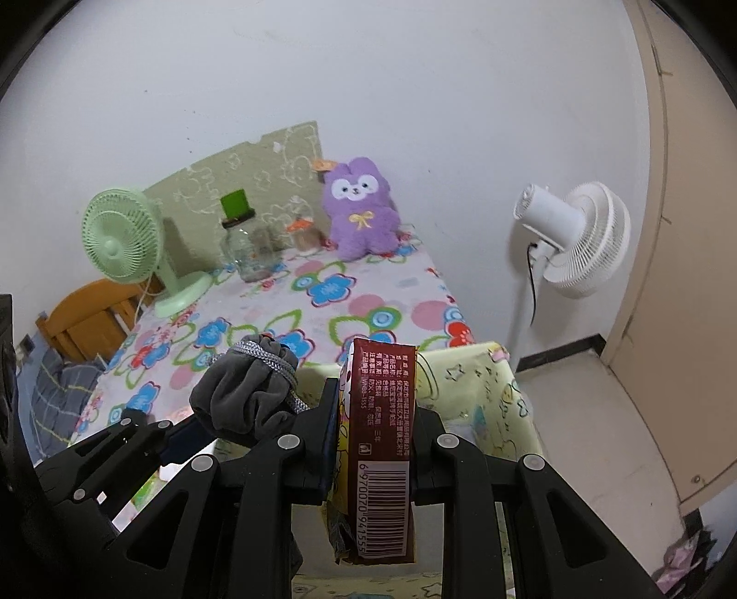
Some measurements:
Quick one: depth of the point at [287, 342] (centimetres)? Answer: 37.8
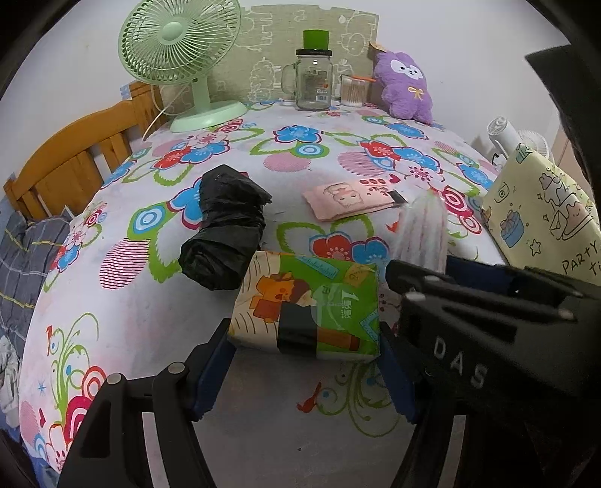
Quick one: depth of the point at [191, 374] (centimetres)? Answer: 7.0
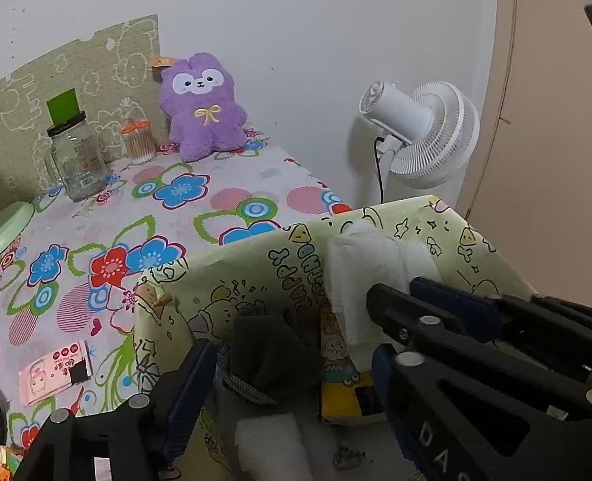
Quick one: depth of the point at [95, 164] (centimetres)? Answer: 38.5
